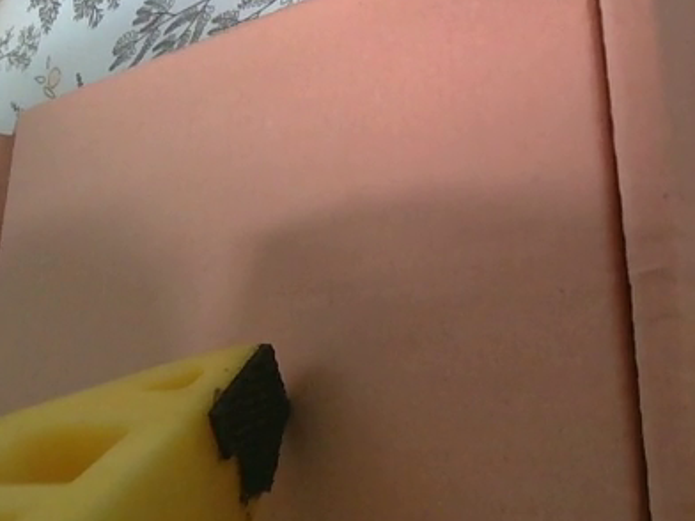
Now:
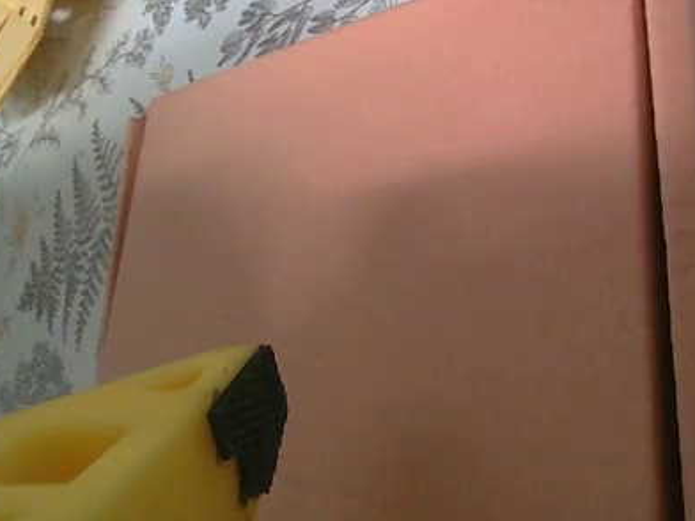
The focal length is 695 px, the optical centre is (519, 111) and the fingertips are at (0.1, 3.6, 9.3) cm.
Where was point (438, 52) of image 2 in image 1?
[356, 58]
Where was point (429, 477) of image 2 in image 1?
out of view
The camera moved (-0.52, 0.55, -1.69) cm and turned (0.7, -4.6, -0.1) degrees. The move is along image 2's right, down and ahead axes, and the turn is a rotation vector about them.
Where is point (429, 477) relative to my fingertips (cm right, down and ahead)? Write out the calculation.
Match in image 1: out of view, so can't triangulate
Depth by eye ≈ 9.9 cm
Right of the camera = (x - centre x) × depth / focal length = (429 - 519) × 9.9 / 695 = -1.3 cm
Down from the camera = (y - centre y) × depth / focal length = (477 - 111) × 9.9 / 695 = 5.2 cm
From the fingertips = (right, down, depth) - fingertips = (-1.3, 5.2, 9.9) - (0.1, 3.6, 9.3) = (-1.4, 1.6, 0.6) cm
Between the fingers? no
